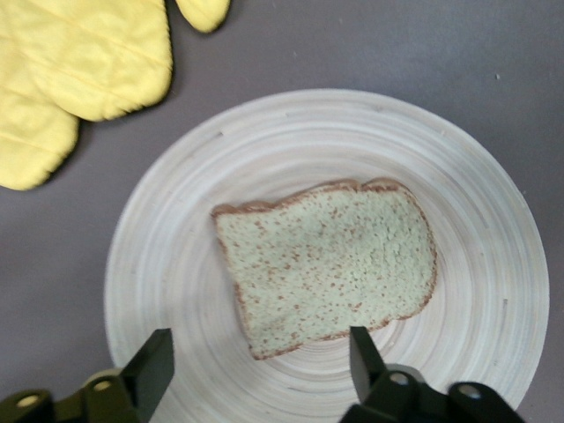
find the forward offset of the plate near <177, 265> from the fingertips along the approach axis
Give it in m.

0.079 m

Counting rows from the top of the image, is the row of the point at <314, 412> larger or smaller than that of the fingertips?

larger

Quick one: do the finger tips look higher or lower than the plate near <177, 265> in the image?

lower

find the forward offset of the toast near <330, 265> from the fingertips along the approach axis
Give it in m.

0.074 m

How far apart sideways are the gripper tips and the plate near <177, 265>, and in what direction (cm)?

left: 6.3 cm

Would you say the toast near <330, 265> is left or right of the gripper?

right

